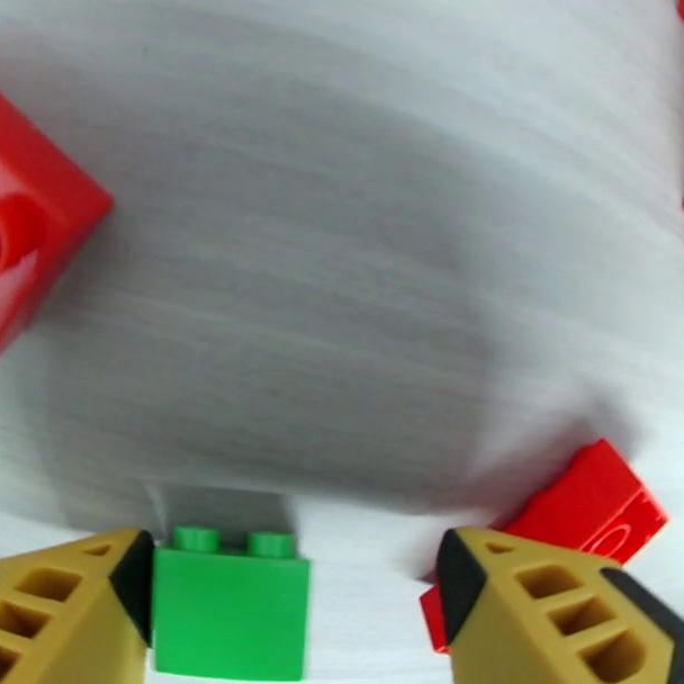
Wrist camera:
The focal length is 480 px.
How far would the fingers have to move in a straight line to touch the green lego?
0.019 meters.
